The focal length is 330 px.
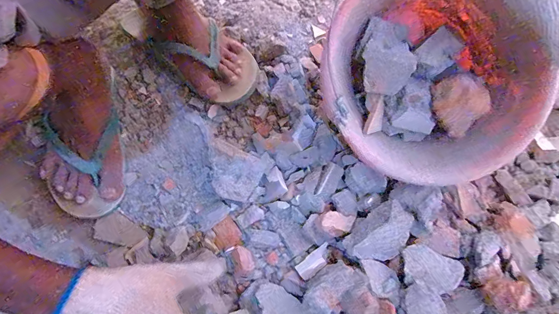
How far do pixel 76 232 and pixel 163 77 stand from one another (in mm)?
278

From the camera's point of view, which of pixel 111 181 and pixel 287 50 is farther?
pixel 287 50

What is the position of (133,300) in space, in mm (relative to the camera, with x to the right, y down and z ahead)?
(-143, 140, 324)

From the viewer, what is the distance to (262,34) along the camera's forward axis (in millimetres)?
602

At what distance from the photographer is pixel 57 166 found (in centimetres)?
47.6

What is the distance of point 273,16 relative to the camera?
0.619 meters

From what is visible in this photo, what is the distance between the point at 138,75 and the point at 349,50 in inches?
13.93

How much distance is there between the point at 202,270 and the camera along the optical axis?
368 millimetres

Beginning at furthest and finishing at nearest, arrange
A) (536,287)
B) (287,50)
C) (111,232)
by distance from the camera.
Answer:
(287,50) > (111,232) > (536,287)

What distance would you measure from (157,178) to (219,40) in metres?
0.248

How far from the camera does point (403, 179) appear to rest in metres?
0.421

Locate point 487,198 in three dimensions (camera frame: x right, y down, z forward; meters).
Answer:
(0.298, 0.059, 0.473)

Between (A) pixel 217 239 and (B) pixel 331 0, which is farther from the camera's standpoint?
(B) pixel 331 0

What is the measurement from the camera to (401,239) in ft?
1.328

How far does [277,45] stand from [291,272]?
1.260 feet

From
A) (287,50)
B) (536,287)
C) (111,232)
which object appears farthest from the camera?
(287,50)

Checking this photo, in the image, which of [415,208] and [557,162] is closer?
[415,208]

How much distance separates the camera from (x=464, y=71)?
0.405m

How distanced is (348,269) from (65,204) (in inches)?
15.75

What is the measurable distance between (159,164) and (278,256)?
232 millimetres

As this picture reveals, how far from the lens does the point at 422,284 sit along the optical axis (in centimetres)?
37.7

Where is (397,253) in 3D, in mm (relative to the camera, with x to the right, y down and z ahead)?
(145, 118, 406)

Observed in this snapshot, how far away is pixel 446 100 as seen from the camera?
15.59 inches
